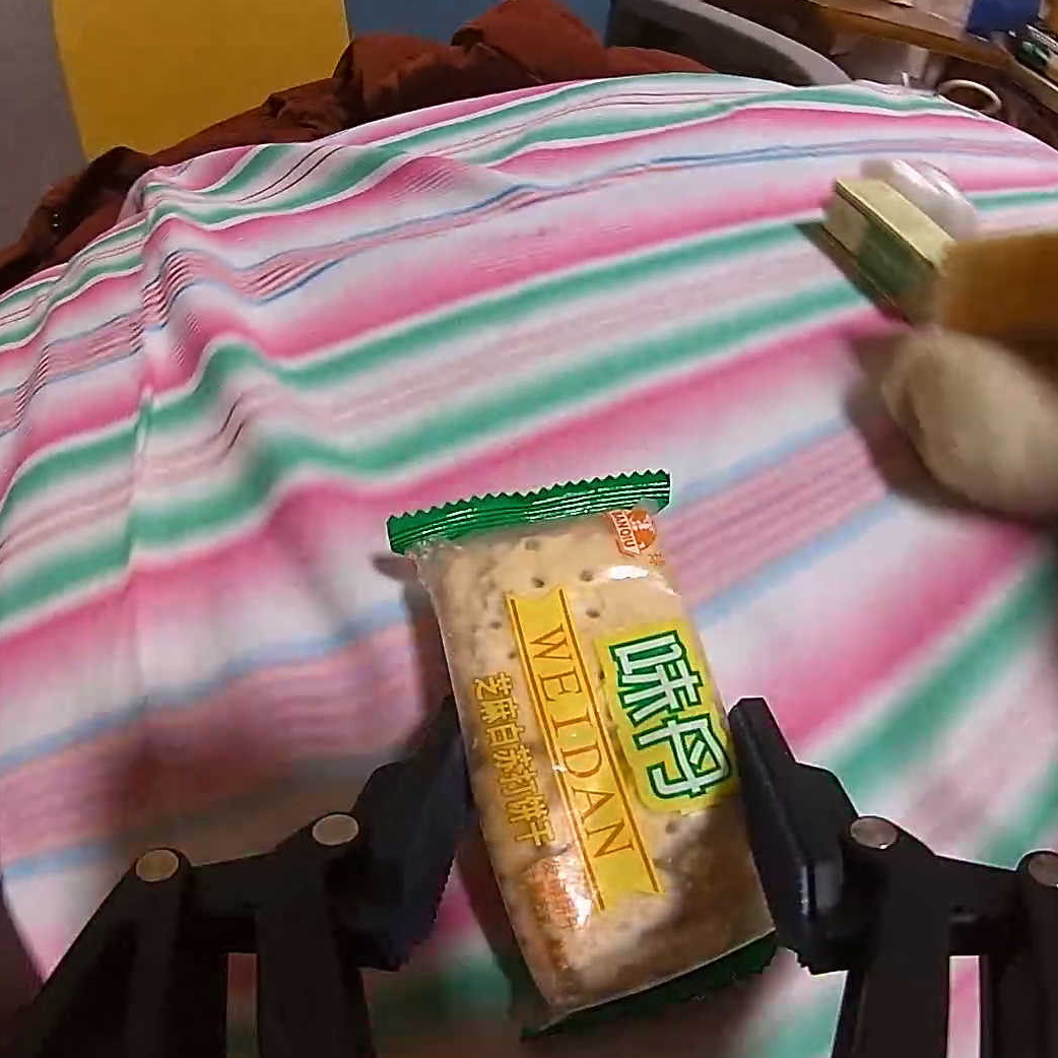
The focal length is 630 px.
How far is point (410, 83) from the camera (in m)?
0.372
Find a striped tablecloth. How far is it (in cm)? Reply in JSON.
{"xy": [229, 361], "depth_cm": 16.4}
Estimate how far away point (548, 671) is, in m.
0.104
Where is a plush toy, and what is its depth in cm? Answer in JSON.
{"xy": [1044, 384], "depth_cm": 15.1}
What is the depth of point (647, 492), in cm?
13.2
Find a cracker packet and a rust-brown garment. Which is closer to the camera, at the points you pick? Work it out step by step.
Cracker packet: at (593, 728), depth ≈ 9.9 cm
Rust-brown garment: at (453, 68), depth ≈ 33.2 cm
Depths: 9.9 < 33.2
Answer: cracker packet
